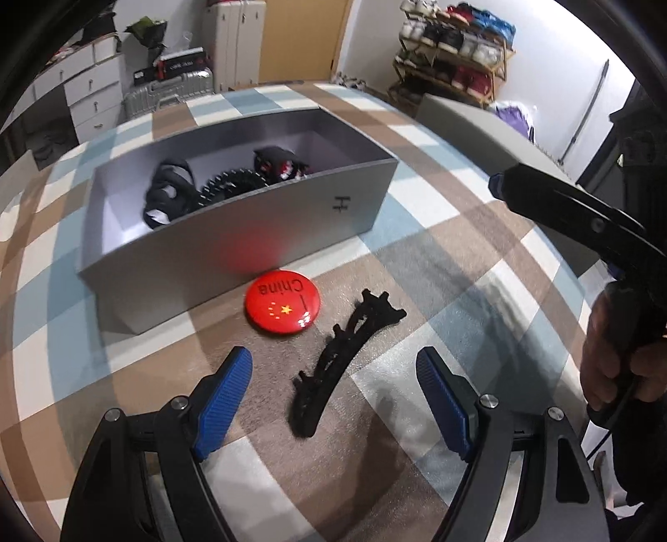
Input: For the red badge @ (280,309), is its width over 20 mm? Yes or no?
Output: Yes
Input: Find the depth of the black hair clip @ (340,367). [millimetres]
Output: 124 mm
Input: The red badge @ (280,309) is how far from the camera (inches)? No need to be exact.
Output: 5 in
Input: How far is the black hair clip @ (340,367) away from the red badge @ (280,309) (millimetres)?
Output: 44 mm
